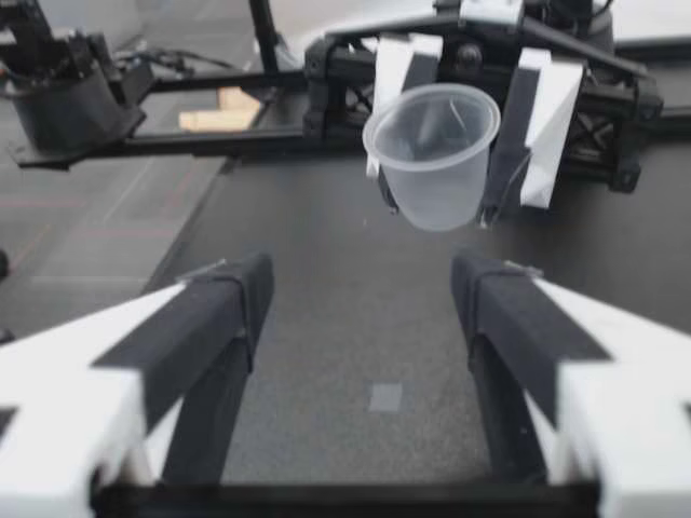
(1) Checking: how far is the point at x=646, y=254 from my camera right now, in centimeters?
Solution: 50.6 centimeters
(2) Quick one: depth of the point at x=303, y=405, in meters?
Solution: 0.434 meters
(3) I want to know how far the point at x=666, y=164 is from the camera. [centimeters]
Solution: 59.6 centimeters
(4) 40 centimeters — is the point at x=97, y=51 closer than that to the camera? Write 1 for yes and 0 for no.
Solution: 0
